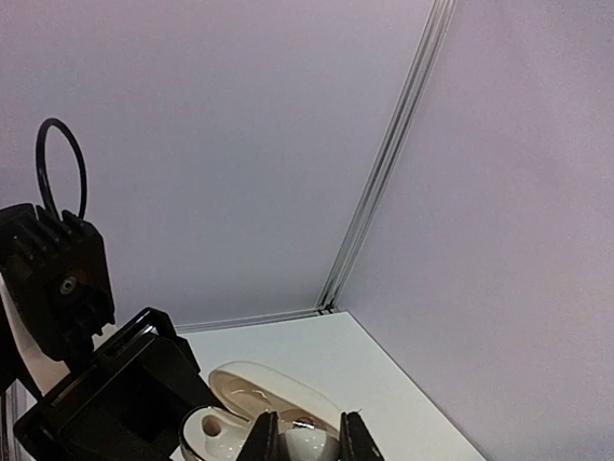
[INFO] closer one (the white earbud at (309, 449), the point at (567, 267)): the white earbud at (309, 449)
